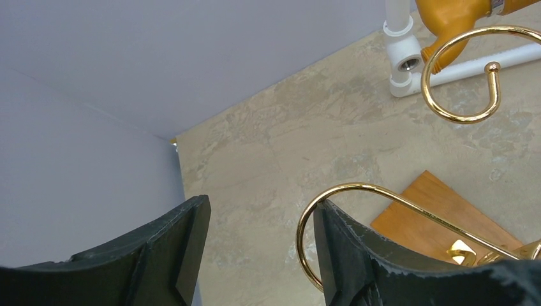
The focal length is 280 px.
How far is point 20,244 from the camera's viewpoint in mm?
327

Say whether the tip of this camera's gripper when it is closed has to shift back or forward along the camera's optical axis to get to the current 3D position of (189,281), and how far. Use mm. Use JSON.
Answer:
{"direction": "back", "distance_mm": 32}

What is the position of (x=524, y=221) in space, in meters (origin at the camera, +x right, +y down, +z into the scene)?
(0.336, 0.090, 0.364)

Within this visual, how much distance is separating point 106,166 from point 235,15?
339mm

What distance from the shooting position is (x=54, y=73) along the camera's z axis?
0.43 m

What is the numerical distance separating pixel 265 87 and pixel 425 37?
316mm

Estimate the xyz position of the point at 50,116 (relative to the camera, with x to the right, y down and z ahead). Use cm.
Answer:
(-34.9, -5.9, 42.5)

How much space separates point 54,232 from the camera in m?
0.36

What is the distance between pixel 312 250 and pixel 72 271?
447 millimetres

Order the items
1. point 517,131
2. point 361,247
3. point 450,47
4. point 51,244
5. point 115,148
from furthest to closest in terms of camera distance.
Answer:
point 115,148, point 517,131, point 51,244, point 450,47, point 361,247

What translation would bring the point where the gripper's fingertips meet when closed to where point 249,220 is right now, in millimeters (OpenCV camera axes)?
(-40, 101, 374)

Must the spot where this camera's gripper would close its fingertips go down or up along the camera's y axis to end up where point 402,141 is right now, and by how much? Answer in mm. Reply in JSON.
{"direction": "up", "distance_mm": 45}

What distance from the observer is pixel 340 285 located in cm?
9.4

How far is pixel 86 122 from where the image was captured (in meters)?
0.48

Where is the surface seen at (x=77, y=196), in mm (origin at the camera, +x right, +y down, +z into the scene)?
(-297, 64, 412)

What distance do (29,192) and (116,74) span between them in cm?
22.2

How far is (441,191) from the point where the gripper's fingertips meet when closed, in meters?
0.35

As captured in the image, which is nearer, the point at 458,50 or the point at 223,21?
the point at 458,50

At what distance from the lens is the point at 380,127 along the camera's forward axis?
0.48 m

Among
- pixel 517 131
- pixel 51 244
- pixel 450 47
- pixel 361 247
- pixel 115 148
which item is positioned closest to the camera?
pixel 361 247

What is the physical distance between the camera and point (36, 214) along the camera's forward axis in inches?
13.94

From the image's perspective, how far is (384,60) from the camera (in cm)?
51.0

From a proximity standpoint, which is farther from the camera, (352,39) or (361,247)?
(352,39)

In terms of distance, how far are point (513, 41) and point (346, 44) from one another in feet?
0.87

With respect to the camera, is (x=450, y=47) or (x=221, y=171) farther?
(x=221, y=171)

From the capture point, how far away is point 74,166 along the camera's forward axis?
1.403 feet

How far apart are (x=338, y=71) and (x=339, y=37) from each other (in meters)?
0.06
